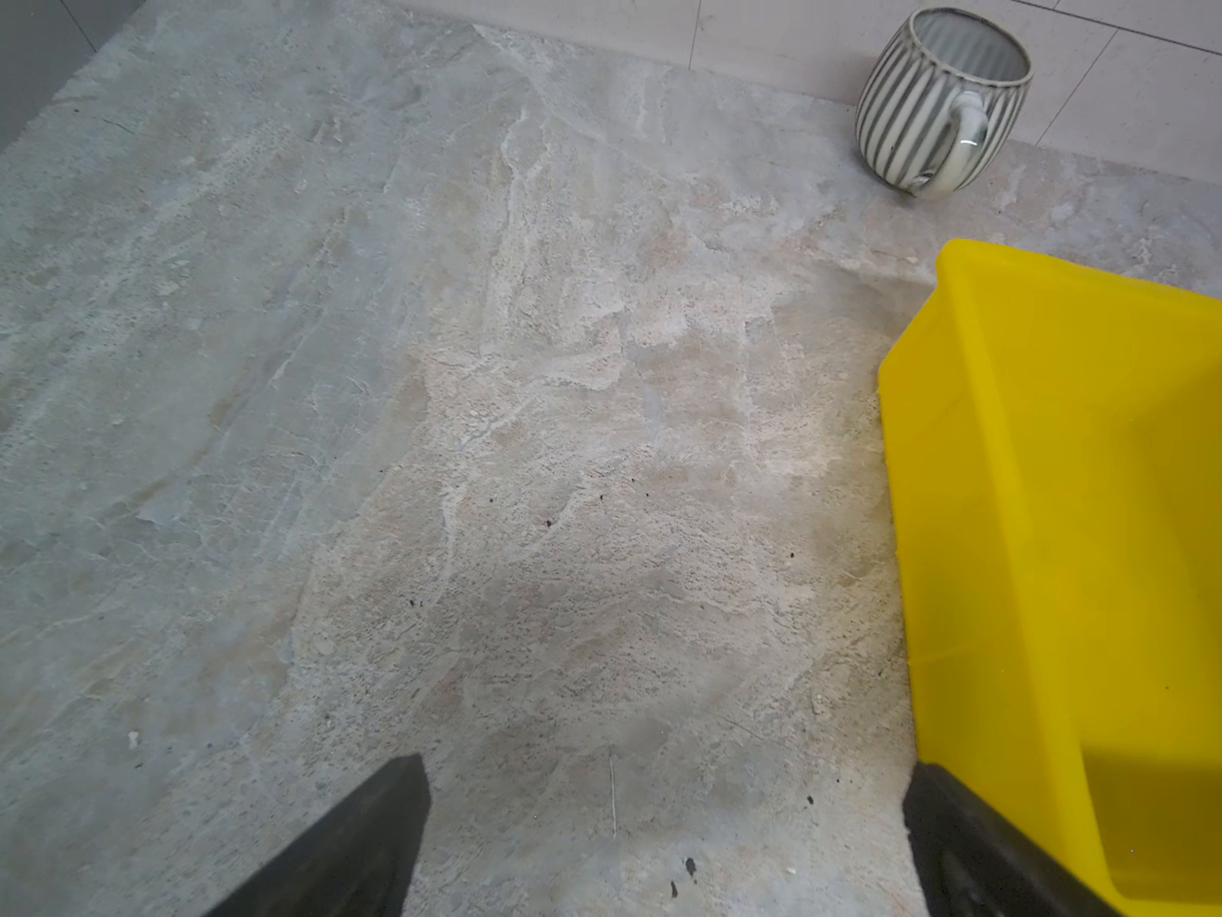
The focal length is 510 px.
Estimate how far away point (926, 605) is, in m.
0.21
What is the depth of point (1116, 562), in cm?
25.3
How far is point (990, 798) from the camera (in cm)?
16.1
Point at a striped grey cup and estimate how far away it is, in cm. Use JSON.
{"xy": [944, 96], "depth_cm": 29.9}
